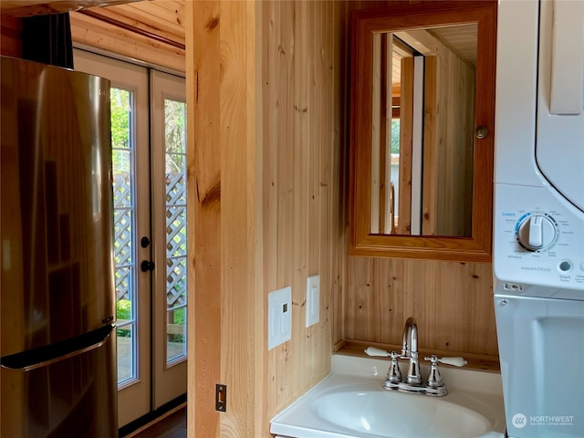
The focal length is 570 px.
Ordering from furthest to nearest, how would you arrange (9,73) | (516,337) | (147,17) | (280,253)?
(147,17) > (9,73) > (280,253) > (516,337)

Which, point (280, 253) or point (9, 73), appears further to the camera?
point (9, 73)

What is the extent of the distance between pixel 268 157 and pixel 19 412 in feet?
3.89

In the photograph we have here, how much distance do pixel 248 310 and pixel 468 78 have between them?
0.89 meters

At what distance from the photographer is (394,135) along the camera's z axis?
1.69m

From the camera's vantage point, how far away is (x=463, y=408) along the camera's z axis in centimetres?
156

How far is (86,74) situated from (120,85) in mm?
935

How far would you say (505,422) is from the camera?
145cm

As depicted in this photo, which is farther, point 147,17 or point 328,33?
point 147,17

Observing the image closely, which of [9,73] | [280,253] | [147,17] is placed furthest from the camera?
[147,17]

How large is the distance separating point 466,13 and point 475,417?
1103 millimetres

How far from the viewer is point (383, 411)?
165cm

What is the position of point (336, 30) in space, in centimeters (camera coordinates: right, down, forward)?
(14, -58, 175)

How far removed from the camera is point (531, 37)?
1.11 meters

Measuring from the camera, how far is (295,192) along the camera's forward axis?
1.50m

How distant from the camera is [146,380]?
125 inches

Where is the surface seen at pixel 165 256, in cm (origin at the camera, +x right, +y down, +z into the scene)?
(-73, 22, 331)

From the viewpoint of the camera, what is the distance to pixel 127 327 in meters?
3.08

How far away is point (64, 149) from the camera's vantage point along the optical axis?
1.93m

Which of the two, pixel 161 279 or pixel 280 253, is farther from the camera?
pixel 161 279

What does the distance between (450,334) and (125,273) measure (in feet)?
6.14

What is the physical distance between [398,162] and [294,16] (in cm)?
52

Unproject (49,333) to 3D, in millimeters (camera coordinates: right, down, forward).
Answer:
(-792, 374, 1863)
